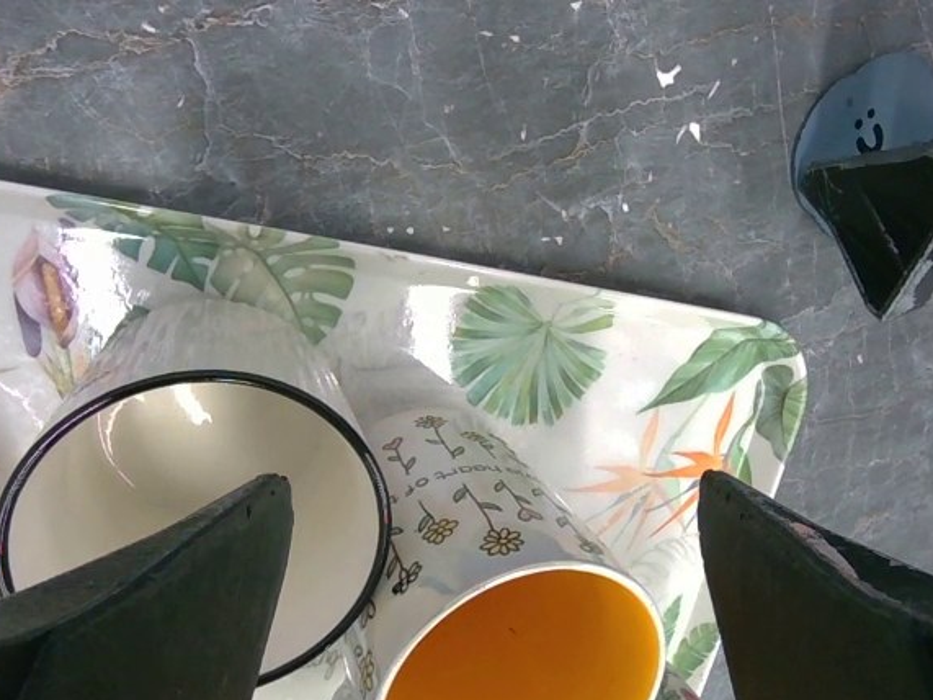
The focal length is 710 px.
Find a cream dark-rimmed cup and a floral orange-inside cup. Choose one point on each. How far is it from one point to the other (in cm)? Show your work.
Cream dark-rimmed cup: pixel (206, 408), depth ≈ 24.3 cm
Floral orange-inside cup: pixel (505, 658), depth ≈ 25.2 cm
Gap in the image plane ≈ 13.7 cm
Depth gap = 25.2 - 24.3 = 0.9 cm
Distance = sqrt(gap in the image plane^2 + depth gap^2) = sqrt(13.7^2 + 0.9^2) = 13.7 cm
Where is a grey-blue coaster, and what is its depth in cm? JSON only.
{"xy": [879, 110], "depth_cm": 31.2}
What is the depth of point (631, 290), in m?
0.304
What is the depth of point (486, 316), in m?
0.279
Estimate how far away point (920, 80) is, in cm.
31.6
